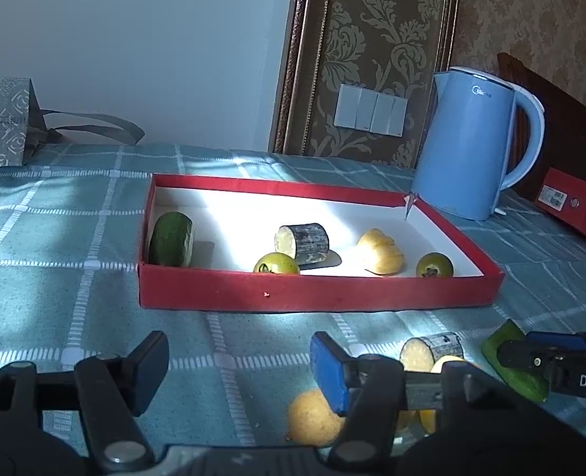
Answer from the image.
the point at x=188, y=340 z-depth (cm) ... 23
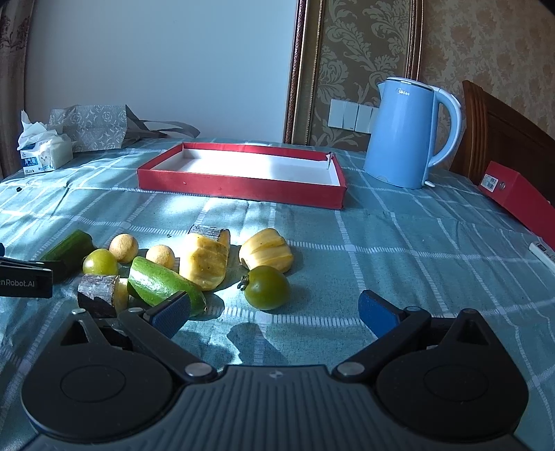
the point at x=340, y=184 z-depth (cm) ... 38
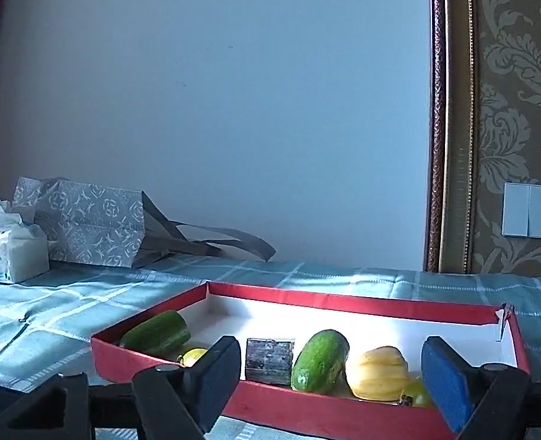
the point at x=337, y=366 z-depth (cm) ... 30
